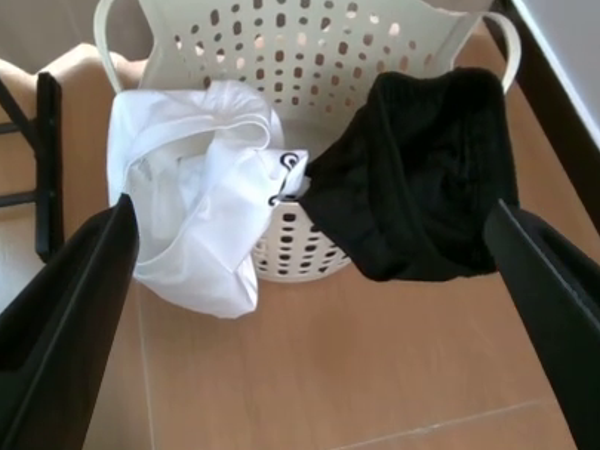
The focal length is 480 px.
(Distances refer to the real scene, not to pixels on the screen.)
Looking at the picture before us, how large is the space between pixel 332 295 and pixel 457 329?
0.211 m

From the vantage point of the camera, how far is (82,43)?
0.976 m

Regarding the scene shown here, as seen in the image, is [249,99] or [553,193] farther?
[553,193]

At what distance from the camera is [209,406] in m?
0.721

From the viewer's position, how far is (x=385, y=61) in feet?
2.487

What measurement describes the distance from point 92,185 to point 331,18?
0.510 metres

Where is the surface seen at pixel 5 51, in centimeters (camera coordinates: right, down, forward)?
(-56.7, -33.6, 90.9)

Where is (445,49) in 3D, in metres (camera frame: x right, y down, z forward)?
(0.190, -0.229, 0.648)

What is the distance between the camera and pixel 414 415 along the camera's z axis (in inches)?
29.03

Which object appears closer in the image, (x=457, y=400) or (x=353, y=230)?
(x=353, y=230)

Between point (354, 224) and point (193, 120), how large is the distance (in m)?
0.197

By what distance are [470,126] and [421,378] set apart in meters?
0.423

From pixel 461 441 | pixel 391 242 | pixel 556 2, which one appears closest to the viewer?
pixel 391 242

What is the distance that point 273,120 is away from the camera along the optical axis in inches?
21.42

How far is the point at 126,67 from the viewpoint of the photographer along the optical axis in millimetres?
997

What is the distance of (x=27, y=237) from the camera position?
82.4 cm

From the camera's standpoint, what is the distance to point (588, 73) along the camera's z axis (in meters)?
0.892

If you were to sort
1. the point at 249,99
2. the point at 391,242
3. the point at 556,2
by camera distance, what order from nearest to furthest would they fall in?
the point at 391,242 → the point at 249,99 → the point at 556,2

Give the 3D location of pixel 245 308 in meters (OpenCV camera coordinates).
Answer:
(-0.066, 0.102, 0.583)

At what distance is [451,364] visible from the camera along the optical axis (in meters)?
0.776

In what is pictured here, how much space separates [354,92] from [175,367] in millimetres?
541

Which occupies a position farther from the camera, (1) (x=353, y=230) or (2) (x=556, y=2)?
(2) (x=556, y=2)

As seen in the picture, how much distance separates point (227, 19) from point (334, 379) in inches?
22.31
